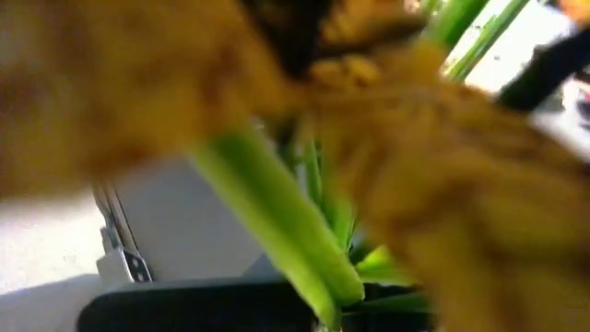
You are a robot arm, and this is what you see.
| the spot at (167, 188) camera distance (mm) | 395 |
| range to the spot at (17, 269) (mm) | 1157 |
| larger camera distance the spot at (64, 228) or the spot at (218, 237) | spot at (64, 228) |
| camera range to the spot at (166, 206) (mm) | 379 |
